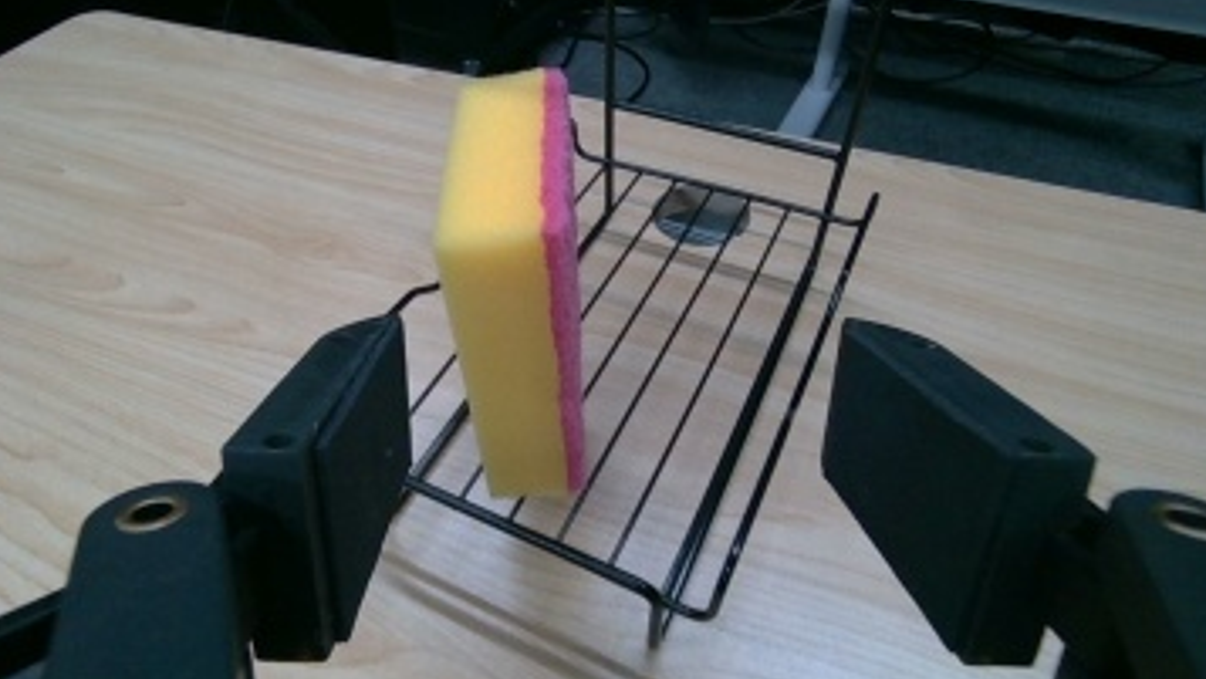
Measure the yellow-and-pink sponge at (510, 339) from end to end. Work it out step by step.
Actual span ≈ 12.2 cm
Endpoints: (500, 77), (517, 496)
Apparent span = √((517 - 500)² + (496 - 77)²) = 419 px
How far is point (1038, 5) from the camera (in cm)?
134.0
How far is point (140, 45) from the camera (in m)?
0.55
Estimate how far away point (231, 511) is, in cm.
7.0
